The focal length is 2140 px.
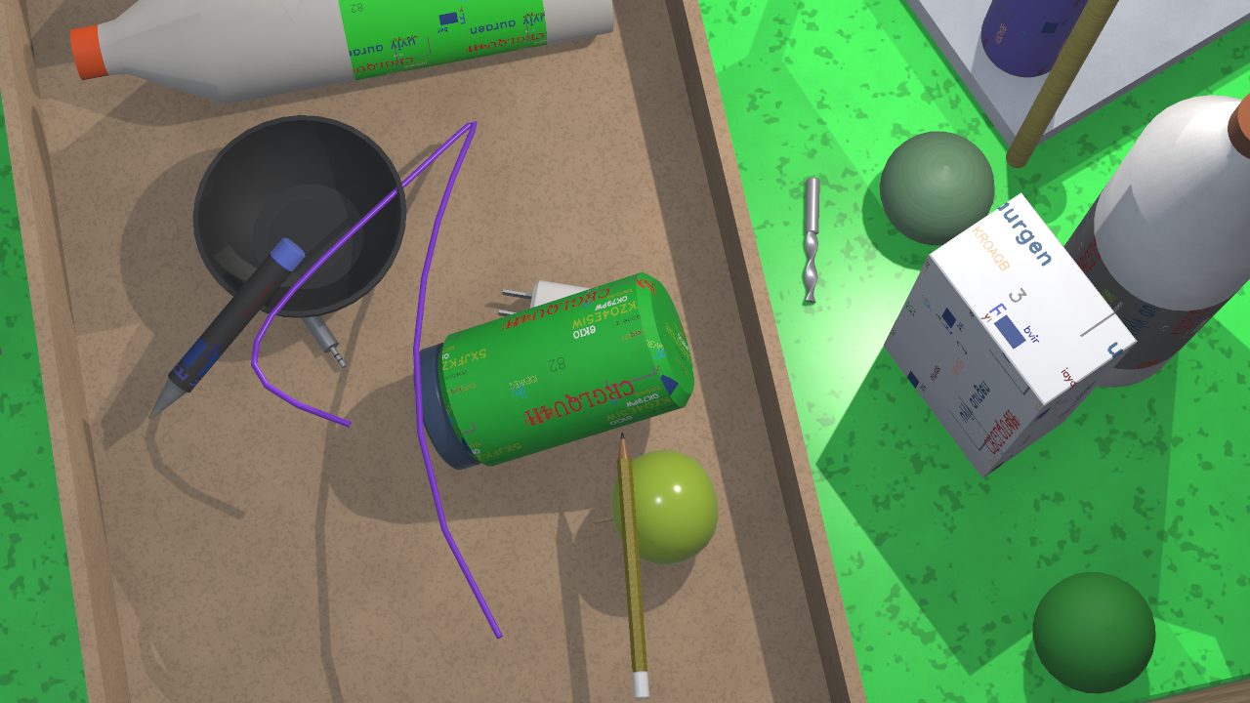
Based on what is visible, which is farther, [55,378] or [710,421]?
[710,421]

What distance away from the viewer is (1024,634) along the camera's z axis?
121.7 cm

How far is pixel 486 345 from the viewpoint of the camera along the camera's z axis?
46.03 inches

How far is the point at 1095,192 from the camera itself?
50.83 inches

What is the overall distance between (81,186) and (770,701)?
507 millimetres

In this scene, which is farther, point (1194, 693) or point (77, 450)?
point (1194, 693)

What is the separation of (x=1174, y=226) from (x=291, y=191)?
0.52 metres

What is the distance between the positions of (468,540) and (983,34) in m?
0.43

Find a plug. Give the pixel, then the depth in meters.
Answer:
(323, 337), 1.242 meters

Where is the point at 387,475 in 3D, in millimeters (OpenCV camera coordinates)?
(-137, 72, 1231)

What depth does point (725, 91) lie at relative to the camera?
130.4 cm

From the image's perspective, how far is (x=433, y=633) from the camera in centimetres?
120.7

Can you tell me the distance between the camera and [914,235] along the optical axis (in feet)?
4.08

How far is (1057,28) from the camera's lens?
4.001 ft

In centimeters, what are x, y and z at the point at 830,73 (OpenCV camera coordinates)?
(12.6, -17.0, 130.9)

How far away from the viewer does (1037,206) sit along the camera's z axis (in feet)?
4.22

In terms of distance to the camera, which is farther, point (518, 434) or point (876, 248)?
point (876, 248)

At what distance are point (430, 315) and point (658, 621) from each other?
0.22m
